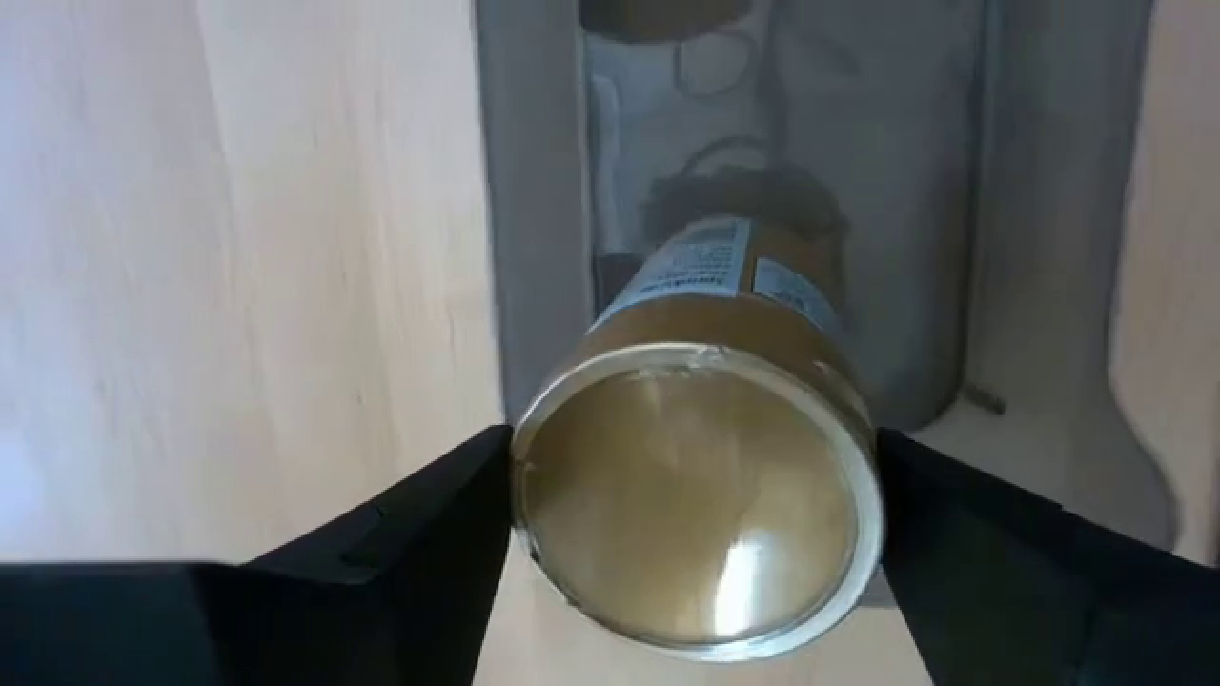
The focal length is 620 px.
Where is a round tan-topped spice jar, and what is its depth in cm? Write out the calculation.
Pixel: (696, 494)
Edge pixels: (512, 467), (868, 420)
Apparent span = sqrt((868 - 512)^2 + (467 - 420)^2) = 359 px
True span ≈ 5.3 cm
Depth = focal length * true span / apparent span = 620 * 5.3 / 359 = 9.2 cm
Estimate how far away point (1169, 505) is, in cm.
20.1
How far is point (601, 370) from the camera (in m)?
0.091
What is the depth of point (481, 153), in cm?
19.9
